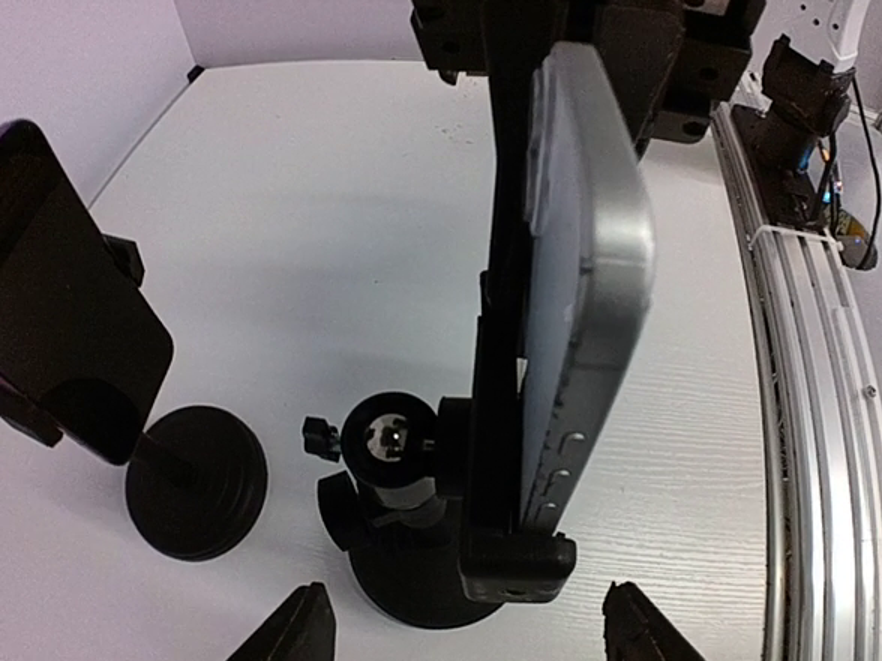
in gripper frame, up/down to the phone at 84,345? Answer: up by 2 cm
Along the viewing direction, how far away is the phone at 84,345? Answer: approximately 16 cm
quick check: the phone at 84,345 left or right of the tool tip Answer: left
